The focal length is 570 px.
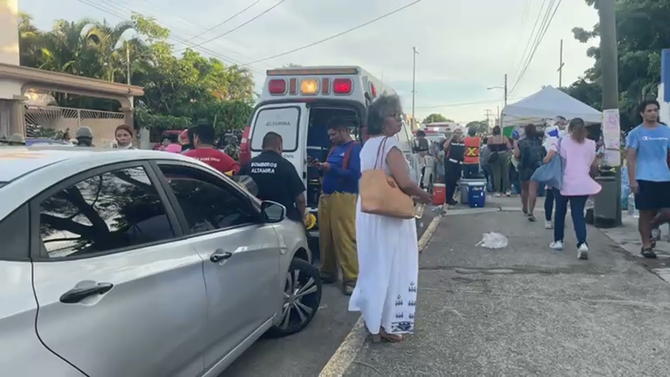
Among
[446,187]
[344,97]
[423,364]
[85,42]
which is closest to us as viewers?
[423,364]

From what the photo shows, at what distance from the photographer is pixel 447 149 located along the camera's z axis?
12727mm

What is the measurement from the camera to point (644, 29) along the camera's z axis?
64.9ft

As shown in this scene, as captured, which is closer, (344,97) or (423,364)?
(423,364)

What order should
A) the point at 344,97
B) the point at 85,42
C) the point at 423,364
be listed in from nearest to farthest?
the point at 423,364, the point at 344,97, the point at 85,42

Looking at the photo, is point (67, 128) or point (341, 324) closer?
point (341, 324)

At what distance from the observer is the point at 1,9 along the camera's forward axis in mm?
19609

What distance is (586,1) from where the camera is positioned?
20.2 m

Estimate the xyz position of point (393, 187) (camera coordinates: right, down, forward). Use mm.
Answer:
(432, -6, 4191)

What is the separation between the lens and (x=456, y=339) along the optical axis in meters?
4.45

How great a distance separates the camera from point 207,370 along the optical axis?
3.07 m

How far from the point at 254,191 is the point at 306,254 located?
98cm

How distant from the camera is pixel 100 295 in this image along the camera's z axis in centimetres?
226

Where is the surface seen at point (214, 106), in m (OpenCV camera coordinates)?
(-6.85, -4.68, 32.44)

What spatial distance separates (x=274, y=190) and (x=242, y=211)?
5.17 ft

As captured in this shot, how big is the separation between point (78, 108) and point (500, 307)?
24.9m

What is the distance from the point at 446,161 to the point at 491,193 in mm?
3329

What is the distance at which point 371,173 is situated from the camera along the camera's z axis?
4266 mm

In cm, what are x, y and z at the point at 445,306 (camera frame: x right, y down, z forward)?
(103, 109, 530)

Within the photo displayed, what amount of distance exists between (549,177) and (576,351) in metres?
3.97

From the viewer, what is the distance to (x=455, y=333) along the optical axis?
4566 mm

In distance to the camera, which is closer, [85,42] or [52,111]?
[52,111]

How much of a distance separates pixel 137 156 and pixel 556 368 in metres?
3.01
